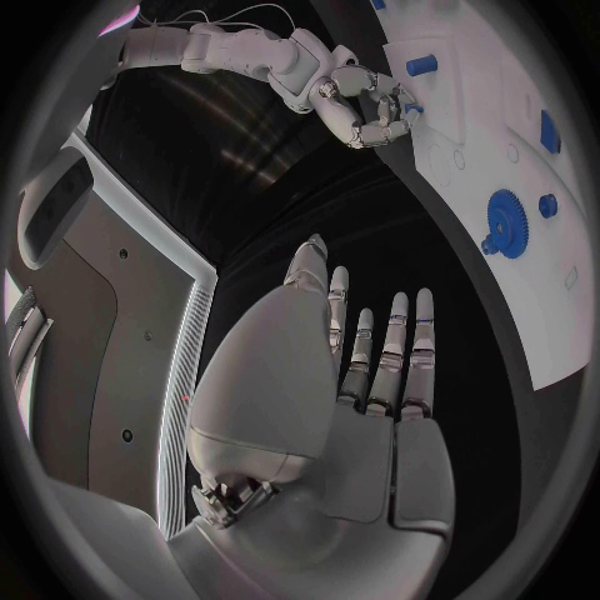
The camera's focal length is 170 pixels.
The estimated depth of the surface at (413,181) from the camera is 11.8in.
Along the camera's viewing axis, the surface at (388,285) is 25.6in out.
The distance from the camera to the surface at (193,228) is 42.7in.
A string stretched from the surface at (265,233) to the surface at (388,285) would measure 36.8in.
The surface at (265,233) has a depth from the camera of 48.5in.
